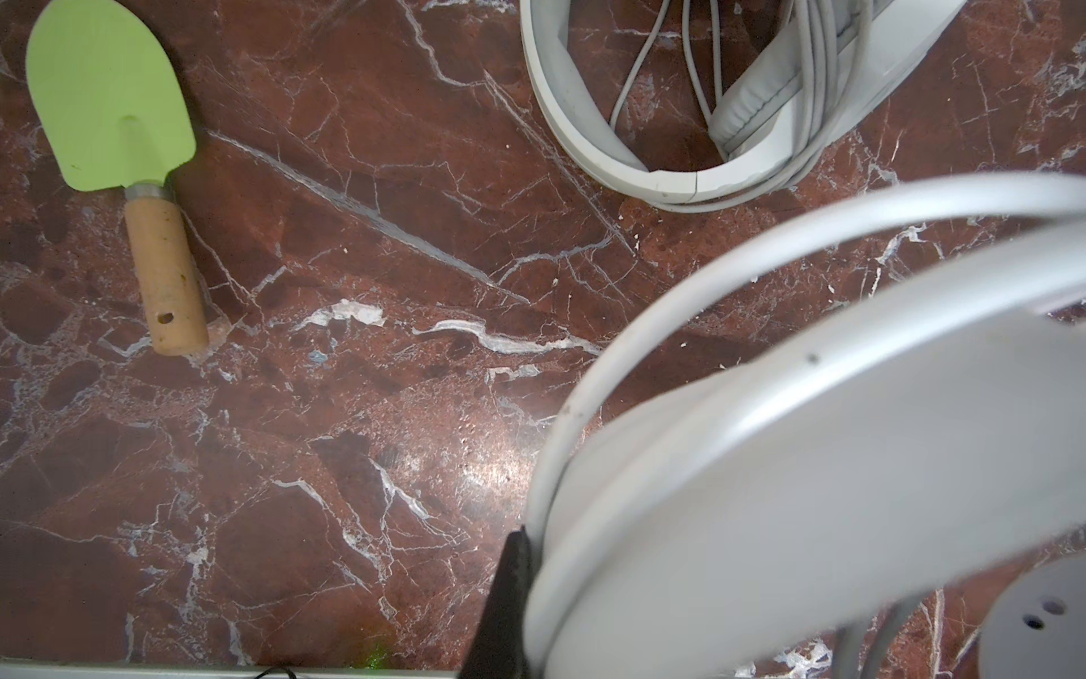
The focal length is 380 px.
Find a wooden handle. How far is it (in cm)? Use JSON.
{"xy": [171, 298], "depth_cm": 20.2}
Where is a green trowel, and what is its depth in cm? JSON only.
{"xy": [99, 72], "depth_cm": 20.9}
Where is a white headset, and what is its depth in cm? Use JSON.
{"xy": [801, 97], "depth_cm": 17.2}
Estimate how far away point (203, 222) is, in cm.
22.8
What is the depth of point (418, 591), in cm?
26.8
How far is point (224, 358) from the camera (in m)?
0.238
